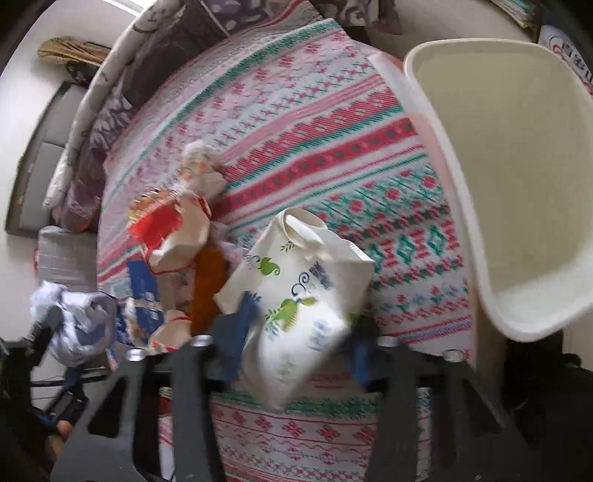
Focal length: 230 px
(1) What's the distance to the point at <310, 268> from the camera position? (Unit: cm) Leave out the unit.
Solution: 9.4
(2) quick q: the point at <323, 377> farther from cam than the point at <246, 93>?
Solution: No.
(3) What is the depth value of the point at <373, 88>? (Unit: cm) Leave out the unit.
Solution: 13.0
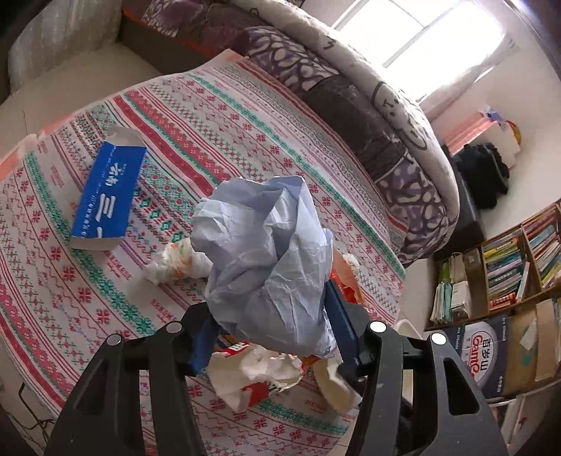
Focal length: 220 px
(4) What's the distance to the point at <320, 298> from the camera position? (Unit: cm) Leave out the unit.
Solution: 10.1
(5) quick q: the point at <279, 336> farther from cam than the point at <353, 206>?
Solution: No.
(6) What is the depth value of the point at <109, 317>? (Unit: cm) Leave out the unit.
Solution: 14.8
